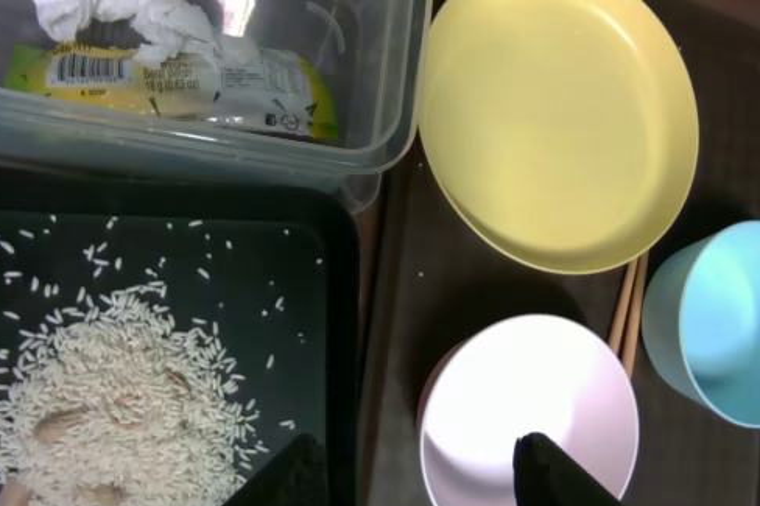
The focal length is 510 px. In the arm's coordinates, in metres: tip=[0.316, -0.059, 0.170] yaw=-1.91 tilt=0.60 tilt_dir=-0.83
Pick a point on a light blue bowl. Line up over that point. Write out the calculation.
Light blue bowl: pixel (740, 302)
Going straight down, the gripper lands at: (310, 366)
Offset right in the picture ~ 0.279 m
Offset up in the picture ~ 0.038 m
Picture right, in the arm's axes = (cos(yaw), sin(yaw)) = (cos(-1.91), sin(-1.91)) = (-0.333, -0.943)
Picture up, in the arm's axes = (-sin(yaw), cos(yaw)) = (0.943, -0.333)
Move = offset right * picture right + offset up * picture up = 0.279 * (-0.333, -0.943) + 0.038 * (0.943, -0.333) = (-0.057, -0.276) m
Target = tip + move = (0.316, -0.059) + (-0.057, -0.276) = (0.259, -0.335) m
Length of the move = sqrt((-0.057)**2 + (-0.276)**2) = 0.282 m
Lined up to begin with (within 0.02 m)? 0.282 >= 0.02, so no
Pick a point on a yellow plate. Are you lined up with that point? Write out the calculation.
Yellow plate: pixel (559, 133)
Going straight down, the gripper lands at: (310, 366)
Offset right in the picture ~ 0.146 m
Offset up in the picture ~ 0.139 m
Picture right, in the arm's axes = (cos(yaw), sin(yaw)) = (cos(-1.91), sin(-1.91)) = (-0.333, -0.943)
Picture up, in the arm's axes = (-sin(yaw), cos(yaw)) = (0.943, -0.333)
Move = offset right * picture right + offset up * picture up = 0.146 * (-0.333, -0.943) + 0.139 * (0.943, -0.333) = (0.082, -0.184) m
Target = tip + move = (0.316, -0.059) + (0.082, -0.184) = (0.398, -0.243) m
Length of the move = sqrt(0.082**2 + (-0.184)**2) = 0.201 m
Lined up (within 0.02 m)? 0.201 >= 0.02, so no
